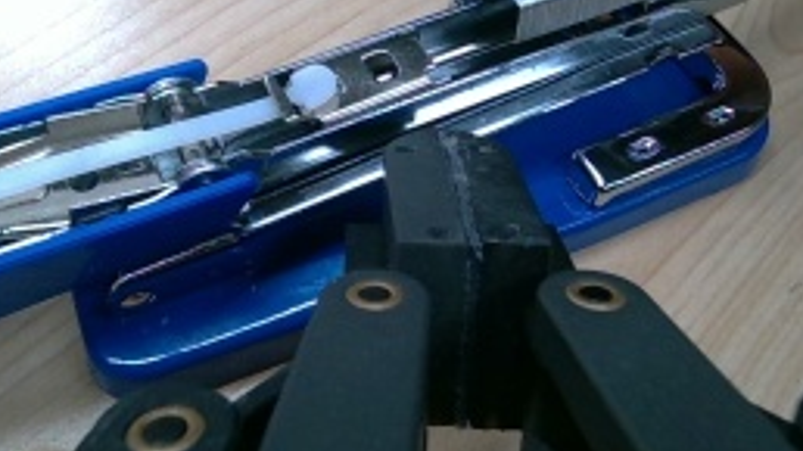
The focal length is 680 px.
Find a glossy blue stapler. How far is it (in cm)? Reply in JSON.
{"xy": [157, 194], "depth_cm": 9.1}
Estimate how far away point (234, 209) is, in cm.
9.5
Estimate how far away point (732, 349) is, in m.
0.113
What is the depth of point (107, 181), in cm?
9.1
